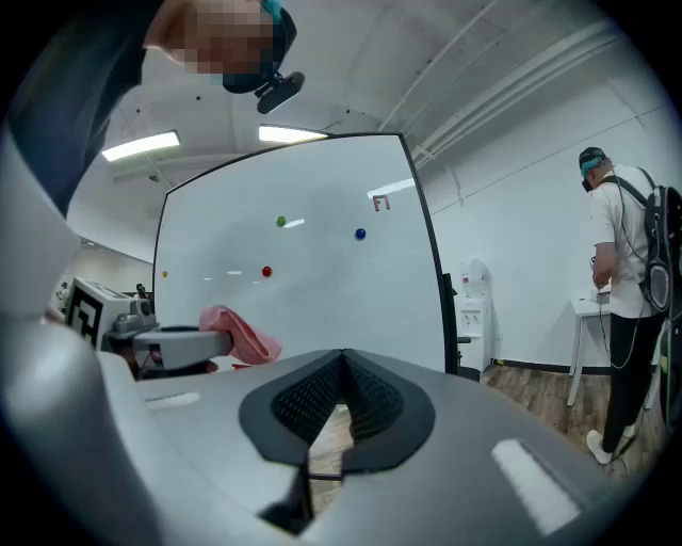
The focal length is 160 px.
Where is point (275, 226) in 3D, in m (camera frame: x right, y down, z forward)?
(-0.228, -0.141, 0.506)

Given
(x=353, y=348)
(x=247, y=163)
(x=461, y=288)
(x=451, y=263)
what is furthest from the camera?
(x=451, y=263)

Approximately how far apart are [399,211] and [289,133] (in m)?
2.580

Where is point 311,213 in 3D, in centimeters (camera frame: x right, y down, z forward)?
(-10.5, -17.9, 50.6)

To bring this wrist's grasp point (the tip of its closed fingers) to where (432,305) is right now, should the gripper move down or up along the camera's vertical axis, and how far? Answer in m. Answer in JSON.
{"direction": "down", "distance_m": 0.059}

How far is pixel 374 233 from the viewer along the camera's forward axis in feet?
1.602

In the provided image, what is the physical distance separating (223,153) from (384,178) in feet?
10.142

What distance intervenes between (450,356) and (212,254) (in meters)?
0.897

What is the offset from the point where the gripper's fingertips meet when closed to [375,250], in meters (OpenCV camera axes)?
(0.103, -0.110, 0.375)

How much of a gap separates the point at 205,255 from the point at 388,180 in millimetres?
732

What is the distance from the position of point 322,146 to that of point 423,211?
0.460 meters

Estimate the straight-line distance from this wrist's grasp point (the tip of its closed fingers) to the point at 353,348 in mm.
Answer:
385

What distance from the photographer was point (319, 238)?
19.45 inches

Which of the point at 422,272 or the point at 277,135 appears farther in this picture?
the point at 277,135

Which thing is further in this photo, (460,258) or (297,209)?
(460,258)

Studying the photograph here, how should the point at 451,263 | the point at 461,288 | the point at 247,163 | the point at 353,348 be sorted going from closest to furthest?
the point at 353,348 < the point at 247,163 < the point at 461,288 < the point at 451,263

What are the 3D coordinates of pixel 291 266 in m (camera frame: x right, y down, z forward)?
(-0.162, -0.008, 0.486)

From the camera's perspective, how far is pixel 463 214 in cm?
173.8

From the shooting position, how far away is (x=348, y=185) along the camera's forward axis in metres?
0.515

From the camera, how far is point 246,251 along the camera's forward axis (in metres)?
0.499

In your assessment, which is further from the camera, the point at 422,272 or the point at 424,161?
the point at 424,161

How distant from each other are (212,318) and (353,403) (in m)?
0.161

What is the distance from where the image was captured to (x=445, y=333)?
0.434 metres

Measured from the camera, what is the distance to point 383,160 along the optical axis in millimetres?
524

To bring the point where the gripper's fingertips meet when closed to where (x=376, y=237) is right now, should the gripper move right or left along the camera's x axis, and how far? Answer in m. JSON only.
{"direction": "right", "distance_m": 0.108}

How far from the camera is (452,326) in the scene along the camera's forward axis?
0.430 metres

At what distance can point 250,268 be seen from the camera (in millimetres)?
491
